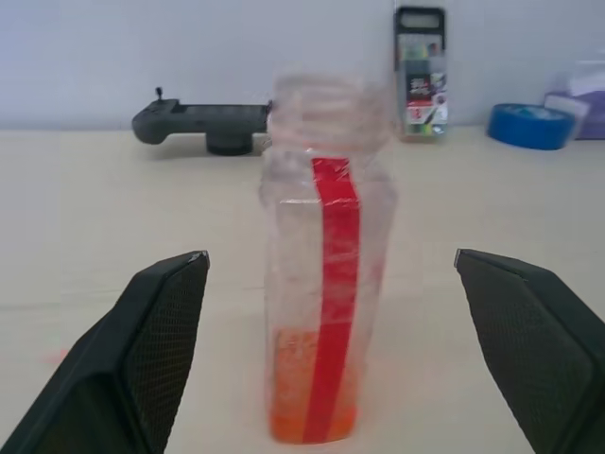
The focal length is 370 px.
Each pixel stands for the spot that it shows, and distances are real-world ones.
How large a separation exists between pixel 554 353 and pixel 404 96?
0.542 meters

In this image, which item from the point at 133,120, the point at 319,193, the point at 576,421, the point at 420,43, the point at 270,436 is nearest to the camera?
the point at 576,421

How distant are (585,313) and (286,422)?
5.62 inches

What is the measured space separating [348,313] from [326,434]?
0.234 ft

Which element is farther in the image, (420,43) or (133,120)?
(420,43)

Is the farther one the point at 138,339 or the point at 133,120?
the point at 133,120

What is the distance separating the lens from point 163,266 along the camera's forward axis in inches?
3.32

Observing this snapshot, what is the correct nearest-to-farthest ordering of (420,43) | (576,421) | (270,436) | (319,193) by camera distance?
(576,421)
(319,193)
(270,436)
(420,43)

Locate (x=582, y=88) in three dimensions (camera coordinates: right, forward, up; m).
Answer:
(0.467, 0.615, 0.236)

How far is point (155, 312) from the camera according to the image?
6.9 centimetres

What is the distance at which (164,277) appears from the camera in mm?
77

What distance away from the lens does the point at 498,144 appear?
58.2 cm

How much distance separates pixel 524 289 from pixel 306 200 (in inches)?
2.80

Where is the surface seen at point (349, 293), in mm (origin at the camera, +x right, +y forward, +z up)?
(17, 140, -24)

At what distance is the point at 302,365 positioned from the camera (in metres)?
0.157

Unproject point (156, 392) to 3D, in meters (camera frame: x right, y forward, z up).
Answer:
(-0.027, 0.068, -0.030)

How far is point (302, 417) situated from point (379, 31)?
56.1 centimetres

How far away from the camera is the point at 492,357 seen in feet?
0.275

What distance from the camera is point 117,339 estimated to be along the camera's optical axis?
0.062m

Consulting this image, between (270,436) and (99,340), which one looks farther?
(270,436)

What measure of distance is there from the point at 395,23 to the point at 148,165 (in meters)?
0.410

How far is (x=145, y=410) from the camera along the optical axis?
6.4 centimetres

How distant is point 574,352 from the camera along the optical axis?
0.198 ft
